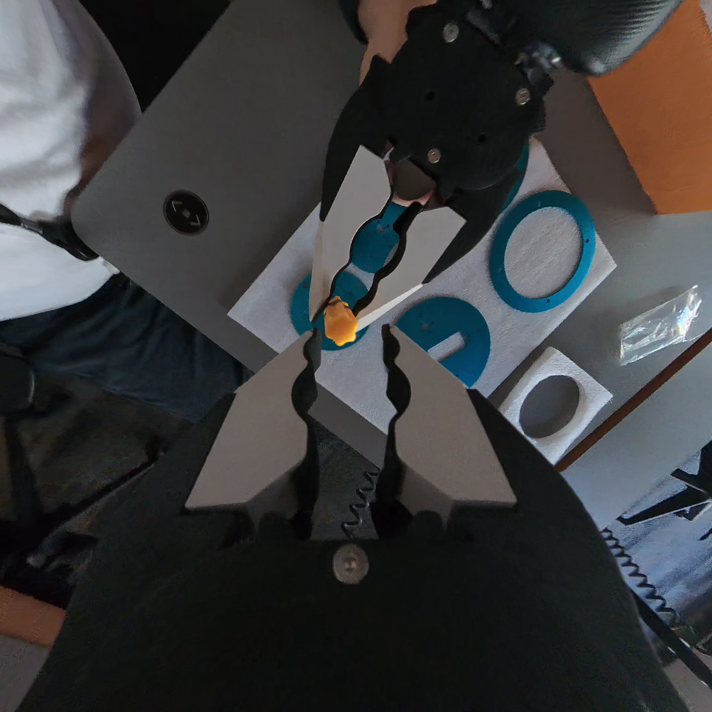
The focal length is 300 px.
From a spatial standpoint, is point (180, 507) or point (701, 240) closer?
point (180, 507)

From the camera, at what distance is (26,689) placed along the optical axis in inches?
11.39

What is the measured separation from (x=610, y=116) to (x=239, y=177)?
13.70 inches

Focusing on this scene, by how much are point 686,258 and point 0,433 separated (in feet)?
5.45

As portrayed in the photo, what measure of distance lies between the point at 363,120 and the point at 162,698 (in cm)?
18.8

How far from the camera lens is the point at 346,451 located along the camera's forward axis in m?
1.17

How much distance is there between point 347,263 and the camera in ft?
0.57

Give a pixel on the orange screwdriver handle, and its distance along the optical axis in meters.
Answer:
(339,320), 0.153 meters

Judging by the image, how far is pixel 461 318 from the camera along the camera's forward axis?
1.045 feet

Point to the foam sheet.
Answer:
(381,375)

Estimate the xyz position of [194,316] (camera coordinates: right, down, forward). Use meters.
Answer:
(-0.150, -0.037, 0.279)

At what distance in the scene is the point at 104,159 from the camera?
0.25 meters

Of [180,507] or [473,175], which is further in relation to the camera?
[473,175]

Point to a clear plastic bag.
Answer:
[658, 328]

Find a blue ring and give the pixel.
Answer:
(542, 250)

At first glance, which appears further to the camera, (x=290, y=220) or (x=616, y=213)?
(x=616, y=213)

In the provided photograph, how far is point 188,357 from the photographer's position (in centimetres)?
42.6

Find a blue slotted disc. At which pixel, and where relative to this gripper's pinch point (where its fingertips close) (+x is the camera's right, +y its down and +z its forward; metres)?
(447, 339), offset (0.101, -0.005, 0.171)

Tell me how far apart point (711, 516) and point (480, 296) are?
8.060 ft

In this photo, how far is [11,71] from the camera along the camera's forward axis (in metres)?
0.19

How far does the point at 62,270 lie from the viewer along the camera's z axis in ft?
0.89

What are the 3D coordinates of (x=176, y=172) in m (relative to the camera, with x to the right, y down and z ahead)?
(-0.147, -0.150, 0.245)
